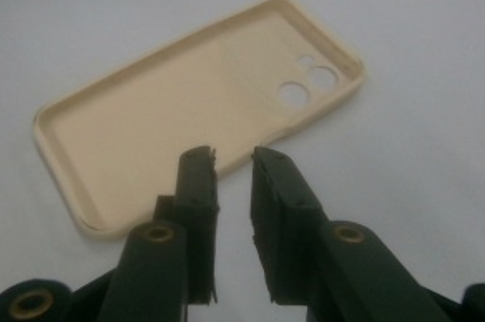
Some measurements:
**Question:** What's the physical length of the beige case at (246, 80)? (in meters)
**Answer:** 0.168 metres

